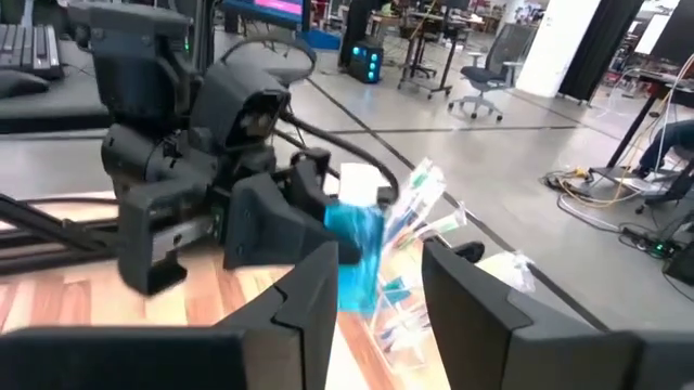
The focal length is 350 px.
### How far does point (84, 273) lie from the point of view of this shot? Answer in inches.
17.9 inches.

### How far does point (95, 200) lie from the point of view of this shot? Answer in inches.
22.6 inches.

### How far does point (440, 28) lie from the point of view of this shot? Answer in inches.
188.3 inches.

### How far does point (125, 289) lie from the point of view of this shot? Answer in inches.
17.5 inches.

